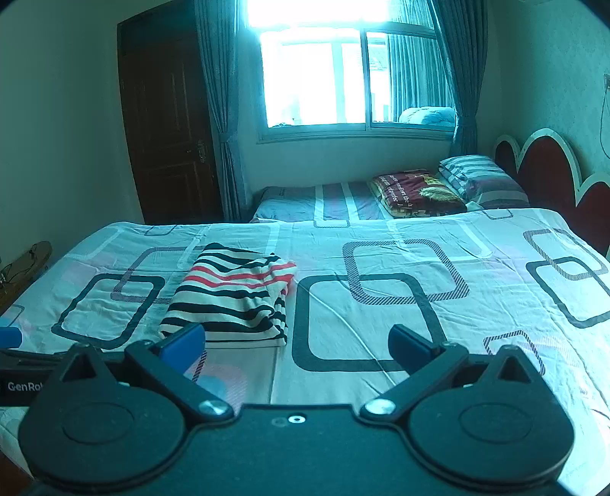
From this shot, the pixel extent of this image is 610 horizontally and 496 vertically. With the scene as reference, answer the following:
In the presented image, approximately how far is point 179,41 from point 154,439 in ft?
8.534

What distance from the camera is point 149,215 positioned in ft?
8.026

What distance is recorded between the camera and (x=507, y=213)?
0.764 m

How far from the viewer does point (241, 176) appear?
2.106 metres

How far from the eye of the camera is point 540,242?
0.619 m

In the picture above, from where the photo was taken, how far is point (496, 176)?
1.443 metres

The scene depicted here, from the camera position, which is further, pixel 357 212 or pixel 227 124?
pixel 227 124

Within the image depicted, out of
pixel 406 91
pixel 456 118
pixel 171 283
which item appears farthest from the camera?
pixel 406 91

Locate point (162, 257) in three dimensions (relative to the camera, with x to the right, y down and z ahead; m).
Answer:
(-0.384, -0.005, 0.730)

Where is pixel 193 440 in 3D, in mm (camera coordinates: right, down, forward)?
(-21, 36, 46)

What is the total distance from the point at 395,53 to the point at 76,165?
3059mm

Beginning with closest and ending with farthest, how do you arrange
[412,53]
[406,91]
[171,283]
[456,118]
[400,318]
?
[400,318] → [171,283] → [456,118] → [412,53] → [406,91]

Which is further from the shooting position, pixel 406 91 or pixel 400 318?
pixel 406 91

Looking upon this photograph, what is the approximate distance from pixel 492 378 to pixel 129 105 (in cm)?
281.3

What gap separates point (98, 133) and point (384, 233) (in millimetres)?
2379

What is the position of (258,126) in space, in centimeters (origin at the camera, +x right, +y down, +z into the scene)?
(-33.0, -105.3, 206.5)

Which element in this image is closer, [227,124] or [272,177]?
[227,124]

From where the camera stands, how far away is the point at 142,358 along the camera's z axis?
0.075 m

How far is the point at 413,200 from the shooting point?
4.898 feet

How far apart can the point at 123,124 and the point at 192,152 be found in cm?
79.7

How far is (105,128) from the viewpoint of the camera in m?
1.821

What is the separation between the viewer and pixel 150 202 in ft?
7.816

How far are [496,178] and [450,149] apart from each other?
695 millimetres
